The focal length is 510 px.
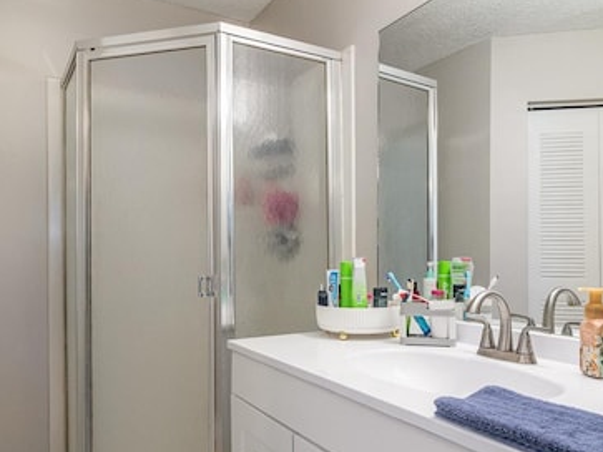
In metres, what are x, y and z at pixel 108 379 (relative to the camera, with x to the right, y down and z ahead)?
(-0.70, 0.56, 1.83)

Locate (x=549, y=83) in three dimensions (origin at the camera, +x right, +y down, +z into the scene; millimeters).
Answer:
(568, -322, 1195)

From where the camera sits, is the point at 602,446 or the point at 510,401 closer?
the point at 602,446

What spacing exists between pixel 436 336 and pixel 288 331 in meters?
0.65

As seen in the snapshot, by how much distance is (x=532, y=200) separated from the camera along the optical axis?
120 cm

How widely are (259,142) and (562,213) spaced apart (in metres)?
1.02

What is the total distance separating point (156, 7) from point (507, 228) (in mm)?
2011

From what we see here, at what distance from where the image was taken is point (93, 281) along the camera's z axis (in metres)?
1.84

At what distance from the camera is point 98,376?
6.00 feet

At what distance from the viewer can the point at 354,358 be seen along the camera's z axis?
1.19 metres

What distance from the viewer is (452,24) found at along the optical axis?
146 cm

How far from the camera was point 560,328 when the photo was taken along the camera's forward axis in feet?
3.71

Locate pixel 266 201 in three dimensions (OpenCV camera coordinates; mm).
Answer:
(-122, -80, 1799)

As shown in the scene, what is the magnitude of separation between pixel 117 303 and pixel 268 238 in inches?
23.6

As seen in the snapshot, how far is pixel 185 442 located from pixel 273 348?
0.71 meters

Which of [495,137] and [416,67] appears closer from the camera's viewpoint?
[495,137]

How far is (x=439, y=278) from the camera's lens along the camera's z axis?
143cm

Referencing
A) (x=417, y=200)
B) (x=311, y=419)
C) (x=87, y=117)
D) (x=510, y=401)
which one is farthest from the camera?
(x=87, y=117)

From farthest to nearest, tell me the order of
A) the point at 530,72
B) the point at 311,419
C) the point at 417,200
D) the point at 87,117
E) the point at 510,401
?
the point at 87,117 → the point at 417,200 → the point at 530,72 → the point at 311,419 → the point at 510,401

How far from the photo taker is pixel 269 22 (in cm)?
251

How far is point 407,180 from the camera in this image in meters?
1.64

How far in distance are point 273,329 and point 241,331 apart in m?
0.12

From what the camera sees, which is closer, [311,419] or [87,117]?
[311,419]
